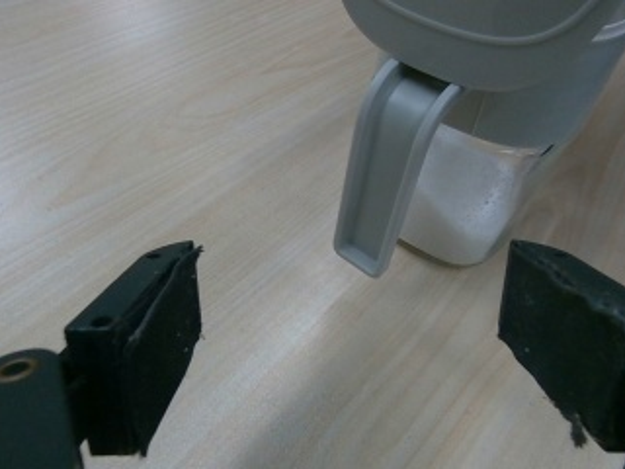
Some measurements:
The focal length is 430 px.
From the camera, how far is the point at column 321, row 69 (cm)? Number only.
30.1
Has the point at column 108, row 346 got more than 9 centimetres of space between it and the camera? True or false?
false
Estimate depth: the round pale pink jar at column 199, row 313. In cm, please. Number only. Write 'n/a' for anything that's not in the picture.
n/a
